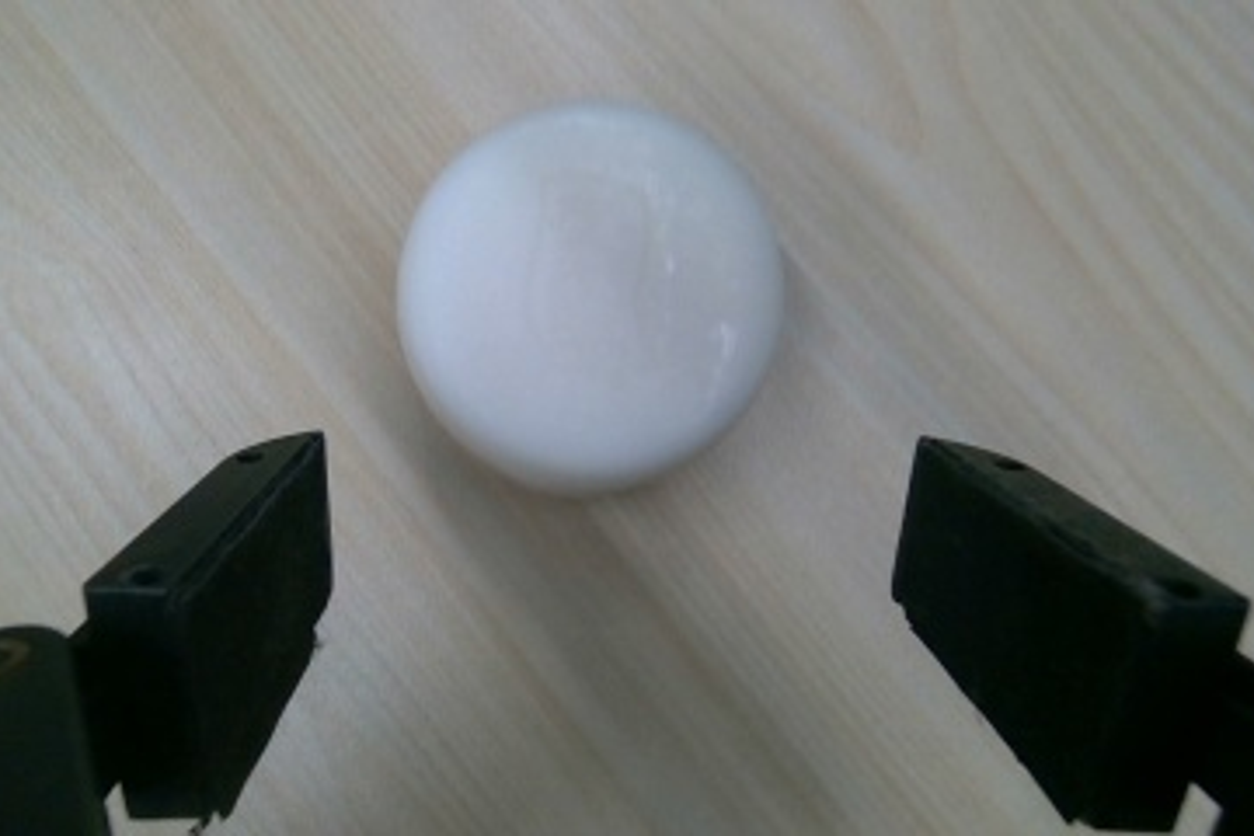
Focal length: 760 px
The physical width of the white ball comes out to 62 millimeters.
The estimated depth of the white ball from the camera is 119 millimeters.
